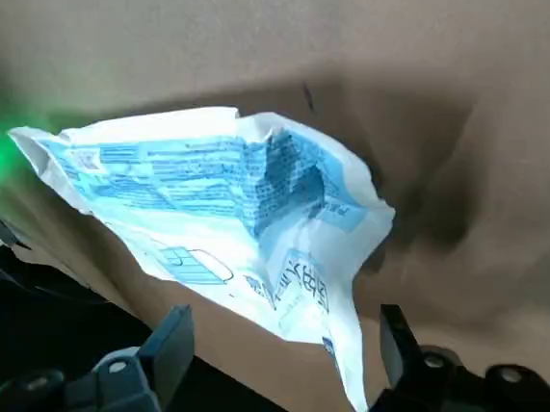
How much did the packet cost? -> Can't tell from the photo
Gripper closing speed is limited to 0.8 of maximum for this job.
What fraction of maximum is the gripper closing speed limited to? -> 0.8 of maximum
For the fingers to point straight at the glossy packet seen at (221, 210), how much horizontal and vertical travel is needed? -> 2 cm left; 5 cm up
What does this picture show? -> A crumpled white and blue packet with printed text lies against a plain brown surface, with dark gripper jaws at the bottom and a green glow at the left.
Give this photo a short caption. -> Crumpled printed packet near a gripper
